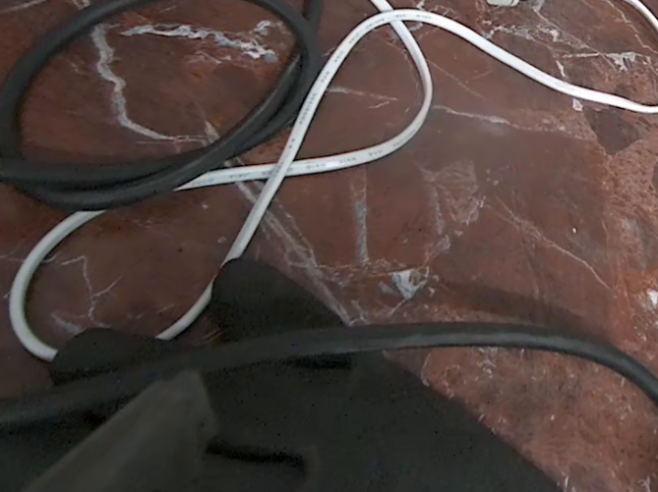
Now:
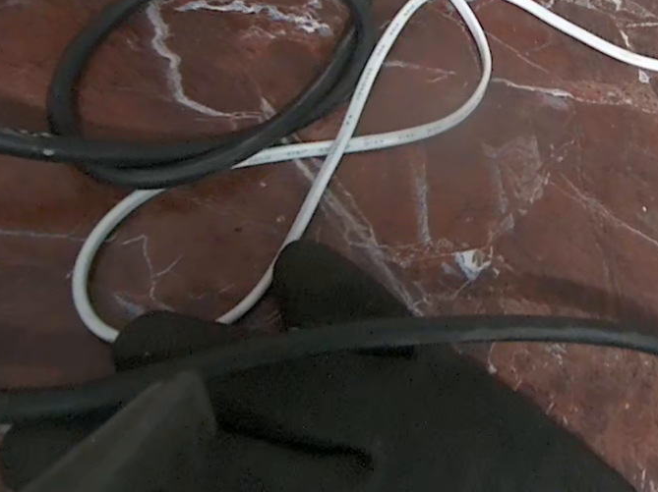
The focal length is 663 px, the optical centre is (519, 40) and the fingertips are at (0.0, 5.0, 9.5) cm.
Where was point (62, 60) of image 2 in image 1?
[4, 82]
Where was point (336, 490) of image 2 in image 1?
out of view
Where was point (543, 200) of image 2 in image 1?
[478, 222]
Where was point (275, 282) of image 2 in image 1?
[214, 300]
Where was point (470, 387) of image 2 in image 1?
[404, 397]
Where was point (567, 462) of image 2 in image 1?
[495, 462]
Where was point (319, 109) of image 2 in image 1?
[262, 133]
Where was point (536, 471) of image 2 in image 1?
[465, 472]
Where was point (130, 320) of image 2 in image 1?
[67, 339]
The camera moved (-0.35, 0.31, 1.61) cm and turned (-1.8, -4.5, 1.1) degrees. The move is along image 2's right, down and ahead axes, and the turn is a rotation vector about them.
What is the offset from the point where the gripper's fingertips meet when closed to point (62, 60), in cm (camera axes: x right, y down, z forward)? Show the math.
In image 1: (4, 82)
Lens distortion: small
Without the rotation = (4, 82) rotated by (1.8, 4.5, -1.1) degrees = (84, 68)
Parallax in x = 84 − 62 = 22 px
Pixels from centre = 84 − 519 = -435 px
Depth = (focal length × move right − pixels from centre × move ahead) / parallax = (663 × (-0.35) − (-435) × 1.61) / 22 = (-232.05 − (-700.35)) / 22 = 468.3 / 22 = 21.3 cm
Right of the camera = (x − centre x) × depth / focal length = (62 − 519) × 21.3 / 663 = -14.7 cm
Down from the camera = (y − centre y) × depth / focal length = (60 − 40) × 21.3 / 663 = 0.6 cm
From the fingertips = (right, down, depth) − fingertips = (-14.7, 0.6, 21.3) − (0.0, 5.0, 9.5) = (-14.7, -4.4, 11.8) cm
If I closed now, would that point be between the fingertips? no
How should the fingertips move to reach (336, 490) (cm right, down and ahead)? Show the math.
In image 1: out of view, so can't triangulate
Depth ≈ 17.0 cm
Right of the camera ≈ -4.7 cm
Down from the camera ≈ 10.8 cm
From the fingertips = (right, down, depth) − fingertips = (-4.7, 10.8, 17.0) − (0.0, 5.0, 9.5) = (-4.7, 5.8, 7.5) cm
If I closed now, would that point be between the fingertips? no
